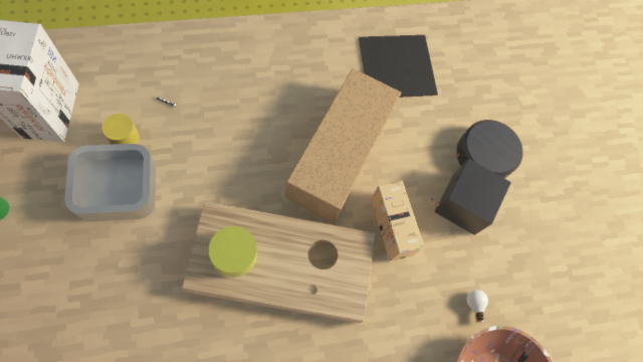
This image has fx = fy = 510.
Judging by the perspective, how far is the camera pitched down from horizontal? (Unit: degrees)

69°

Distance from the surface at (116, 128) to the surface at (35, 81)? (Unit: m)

0.103 m

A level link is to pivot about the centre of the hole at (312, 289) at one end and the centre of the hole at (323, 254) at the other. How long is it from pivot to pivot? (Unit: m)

0.045 m

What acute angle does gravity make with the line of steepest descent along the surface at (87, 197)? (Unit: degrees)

90°

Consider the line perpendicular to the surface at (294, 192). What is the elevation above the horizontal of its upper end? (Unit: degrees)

0°

